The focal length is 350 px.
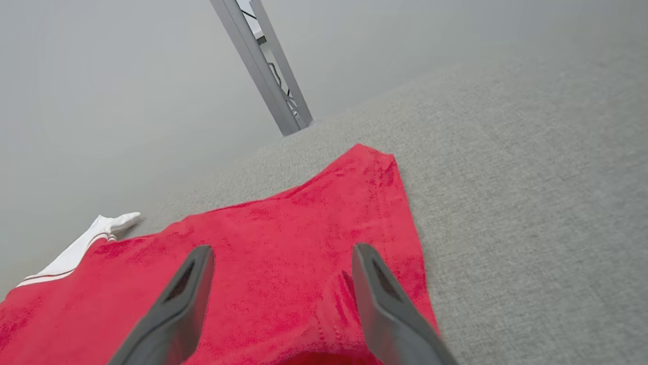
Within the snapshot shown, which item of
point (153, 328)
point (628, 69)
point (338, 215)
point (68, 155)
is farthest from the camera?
point (68, 155)

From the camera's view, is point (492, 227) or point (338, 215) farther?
point (338, 215)

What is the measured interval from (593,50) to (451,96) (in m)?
0.096

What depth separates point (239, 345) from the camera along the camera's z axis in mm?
165

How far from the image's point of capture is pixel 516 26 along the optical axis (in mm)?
626

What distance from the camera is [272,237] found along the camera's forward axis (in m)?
0.224

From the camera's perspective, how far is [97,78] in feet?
1.913

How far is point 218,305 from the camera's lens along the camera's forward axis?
0.192 m

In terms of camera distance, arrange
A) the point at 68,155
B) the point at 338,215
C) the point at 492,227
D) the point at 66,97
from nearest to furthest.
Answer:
the point at 492,227 → the point at 338,215 → the point at 66,97 → the point at 68,155

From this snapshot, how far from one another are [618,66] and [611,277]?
0.171m

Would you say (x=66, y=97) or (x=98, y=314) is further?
(x=66, y=97)

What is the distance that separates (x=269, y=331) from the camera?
0.166 meters

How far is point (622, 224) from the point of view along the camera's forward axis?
0.519 feet

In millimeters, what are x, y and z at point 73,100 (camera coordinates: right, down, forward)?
(-457, -153, 597)

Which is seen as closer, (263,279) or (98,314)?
(263,279)

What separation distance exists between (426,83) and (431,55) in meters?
0.331

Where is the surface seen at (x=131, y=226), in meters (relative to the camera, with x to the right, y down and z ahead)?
(-0.205, 0.046, 0.343)

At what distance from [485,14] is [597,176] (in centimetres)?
51.6

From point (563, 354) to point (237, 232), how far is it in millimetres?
187

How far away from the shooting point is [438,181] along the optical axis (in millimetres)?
220

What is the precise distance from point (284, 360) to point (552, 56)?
11.62 inches

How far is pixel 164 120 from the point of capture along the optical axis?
638 mm

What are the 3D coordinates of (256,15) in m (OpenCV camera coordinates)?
(-0.111, -0.266, 0.576)
